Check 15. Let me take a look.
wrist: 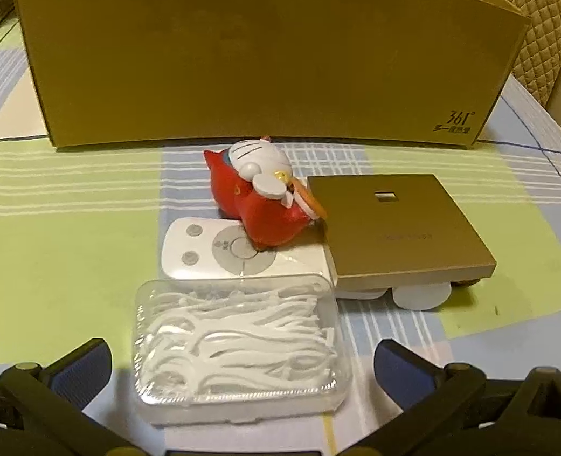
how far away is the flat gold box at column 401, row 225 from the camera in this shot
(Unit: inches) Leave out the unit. 8.1
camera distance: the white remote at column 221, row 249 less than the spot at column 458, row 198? Yes.
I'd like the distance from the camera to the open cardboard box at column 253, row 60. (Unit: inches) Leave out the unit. 8.7
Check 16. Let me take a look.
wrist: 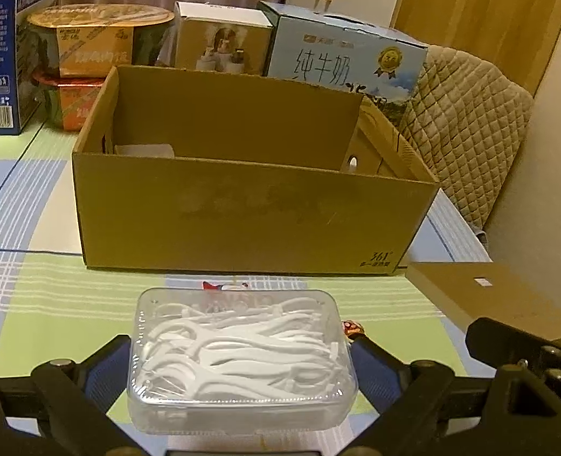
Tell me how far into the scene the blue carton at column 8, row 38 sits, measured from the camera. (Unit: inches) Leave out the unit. 15.4
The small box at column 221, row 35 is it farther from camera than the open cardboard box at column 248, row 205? Yes.
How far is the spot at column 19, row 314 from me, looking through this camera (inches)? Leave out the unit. 11.5
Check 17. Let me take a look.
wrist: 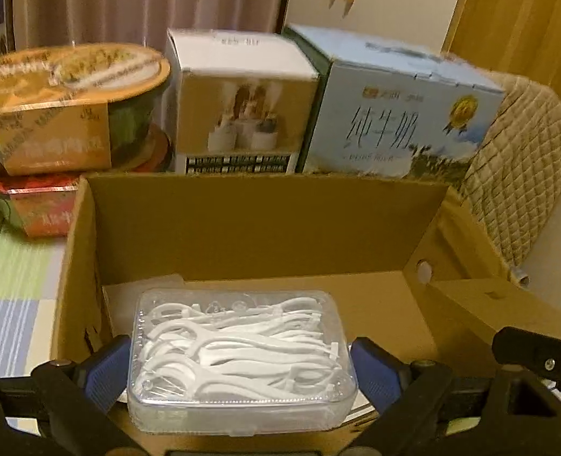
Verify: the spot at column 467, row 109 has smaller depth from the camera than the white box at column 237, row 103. No.
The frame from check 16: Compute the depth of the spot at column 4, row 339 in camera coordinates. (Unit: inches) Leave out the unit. 10.5
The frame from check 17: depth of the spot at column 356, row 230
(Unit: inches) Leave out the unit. 14.8
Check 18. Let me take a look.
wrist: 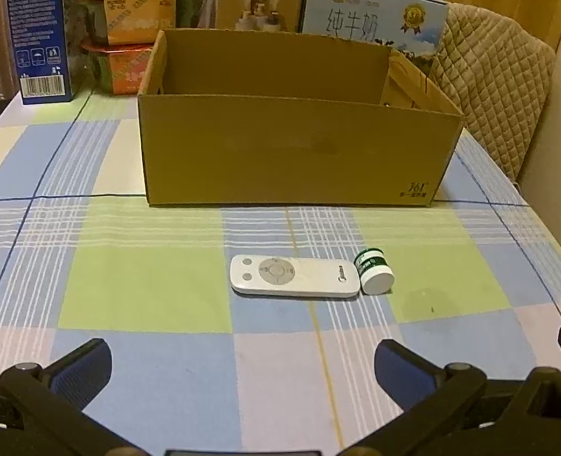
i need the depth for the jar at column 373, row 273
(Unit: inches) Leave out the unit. 13.6
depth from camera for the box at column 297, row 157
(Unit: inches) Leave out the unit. 15.4
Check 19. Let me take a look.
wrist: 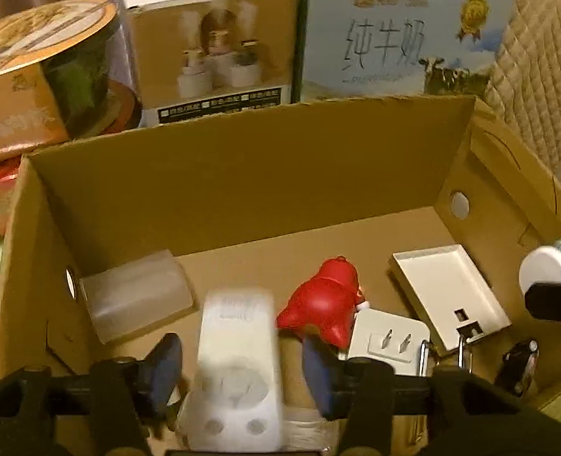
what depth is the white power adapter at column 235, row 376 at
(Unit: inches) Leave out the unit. 8.0
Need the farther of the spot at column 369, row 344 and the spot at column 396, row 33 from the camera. spot at column 396, row 33
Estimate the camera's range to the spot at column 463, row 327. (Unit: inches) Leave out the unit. 11.0
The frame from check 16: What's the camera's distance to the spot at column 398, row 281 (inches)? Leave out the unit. 17.6
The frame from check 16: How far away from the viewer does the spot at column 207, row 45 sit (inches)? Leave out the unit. 20.0
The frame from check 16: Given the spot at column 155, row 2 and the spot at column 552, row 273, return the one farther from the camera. spot at column 155, row 2
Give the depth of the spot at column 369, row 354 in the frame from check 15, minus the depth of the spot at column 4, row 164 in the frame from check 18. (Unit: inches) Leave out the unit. -9.4
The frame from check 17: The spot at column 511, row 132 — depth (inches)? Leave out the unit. 24.5
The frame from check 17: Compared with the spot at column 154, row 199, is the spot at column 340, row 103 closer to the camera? No.
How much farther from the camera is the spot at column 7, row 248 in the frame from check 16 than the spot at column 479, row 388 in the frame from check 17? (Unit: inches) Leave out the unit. 10.1
